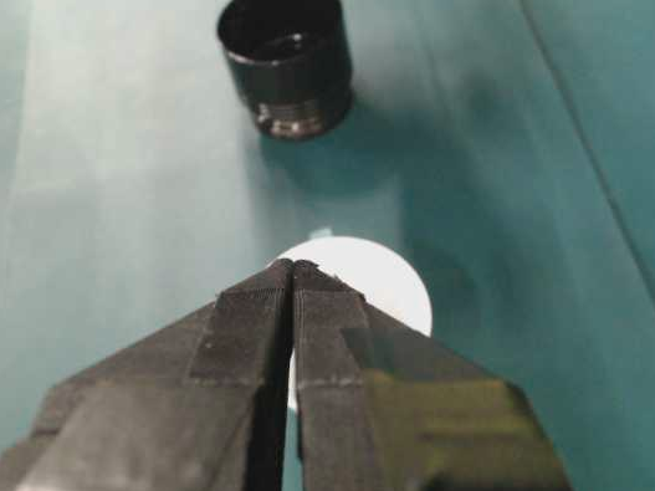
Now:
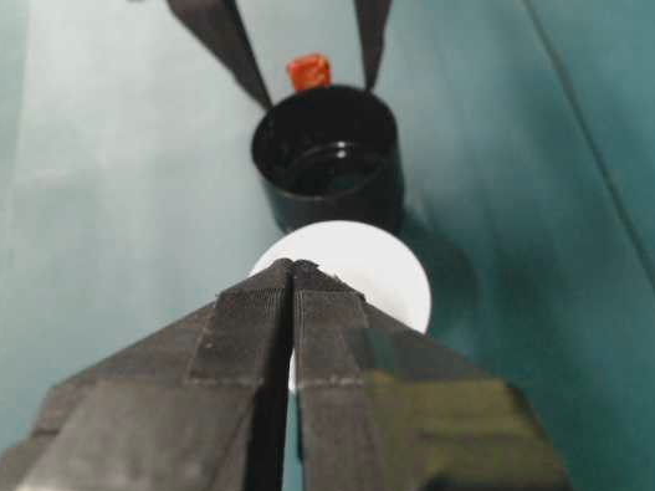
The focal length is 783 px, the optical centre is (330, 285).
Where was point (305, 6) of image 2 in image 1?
hidden
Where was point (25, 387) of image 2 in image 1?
[24, 396]
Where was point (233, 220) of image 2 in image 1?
[230, 233]
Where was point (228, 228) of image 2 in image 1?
[225, 240]
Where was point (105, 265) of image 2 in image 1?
[103, 276]
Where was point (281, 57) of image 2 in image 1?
hidden
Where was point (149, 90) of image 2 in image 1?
[148, 102]
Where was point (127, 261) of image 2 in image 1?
[125, 273]
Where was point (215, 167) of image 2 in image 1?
[213, 180]
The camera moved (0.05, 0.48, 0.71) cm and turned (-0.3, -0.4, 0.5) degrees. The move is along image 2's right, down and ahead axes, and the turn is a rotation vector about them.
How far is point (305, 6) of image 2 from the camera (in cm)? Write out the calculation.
Match in image 1: hidden, so can't triangulate
Estimated depth ≈ 53.1 cm
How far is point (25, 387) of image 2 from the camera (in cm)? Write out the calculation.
Match in image 1: (24, 396)
Lens distortion: small
Corrected for the turn = (24, 396) rotated by (0.3, 0.4, -0.5) degrees = (31, 394)
Disparity in y = 394 − 387 = 7 px, too small to triangulate
Estimated depth ≈ 40.4 cm
